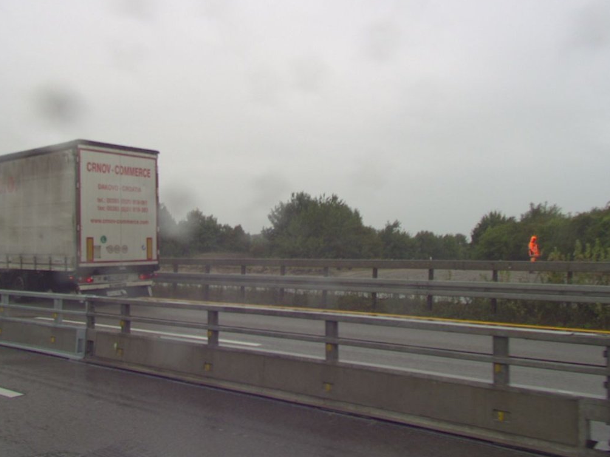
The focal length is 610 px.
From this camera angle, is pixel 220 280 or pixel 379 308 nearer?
pixel 379 308

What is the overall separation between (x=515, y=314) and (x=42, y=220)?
11105mm

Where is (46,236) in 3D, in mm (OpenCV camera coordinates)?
(-6472, 184, 14544)

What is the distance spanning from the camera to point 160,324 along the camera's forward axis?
1159cm

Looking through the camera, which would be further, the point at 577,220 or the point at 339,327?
the point at 577,220

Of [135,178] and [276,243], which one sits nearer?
[135,178]

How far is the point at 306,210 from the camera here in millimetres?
71273

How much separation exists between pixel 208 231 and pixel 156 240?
1394 mm

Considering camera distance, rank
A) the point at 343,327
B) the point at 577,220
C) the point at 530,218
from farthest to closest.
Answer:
the point at 530,218 → the point at 577,220 → the point at 343,327

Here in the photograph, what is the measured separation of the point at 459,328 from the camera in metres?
11.1

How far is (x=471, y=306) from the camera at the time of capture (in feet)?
43.8

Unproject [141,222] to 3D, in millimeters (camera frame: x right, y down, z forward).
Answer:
(-3710, -140, 13419)

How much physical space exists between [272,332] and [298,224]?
184ft

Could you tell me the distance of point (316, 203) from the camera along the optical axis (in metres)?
67.8

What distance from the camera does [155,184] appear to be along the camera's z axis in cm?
1369

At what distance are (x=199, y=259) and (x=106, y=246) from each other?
8.36 ft

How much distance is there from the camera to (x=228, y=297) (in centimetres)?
1659

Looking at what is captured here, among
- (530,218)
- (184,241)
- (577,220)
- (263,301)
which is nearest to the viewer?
(184,241)

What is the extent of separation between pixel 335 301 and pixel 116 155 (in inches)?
243

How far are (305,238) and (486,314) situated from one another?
54234 mm

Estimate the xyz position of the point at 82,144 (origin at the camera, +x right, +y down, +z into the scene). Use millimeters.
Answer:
(-5111, -1890, 13503)

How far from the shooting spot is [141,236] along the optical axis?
1344cm

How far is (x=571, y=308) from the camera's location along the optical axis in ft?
38.1
